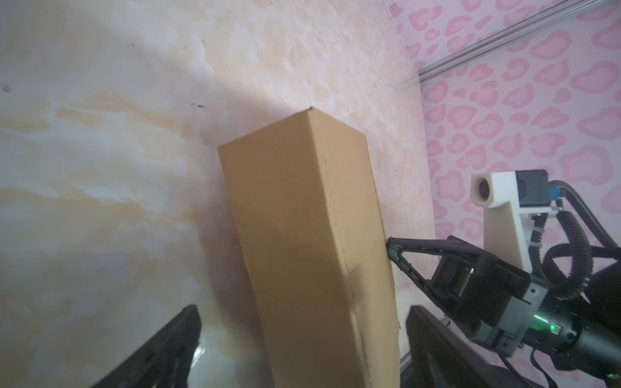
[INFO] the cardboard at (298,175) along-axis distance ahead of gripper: 2.1 centimetres
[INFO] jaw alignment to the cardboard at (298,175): left by 0.2 centimetres; up by 5.4 centimetres
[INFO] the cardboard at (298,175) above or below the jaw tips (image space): above
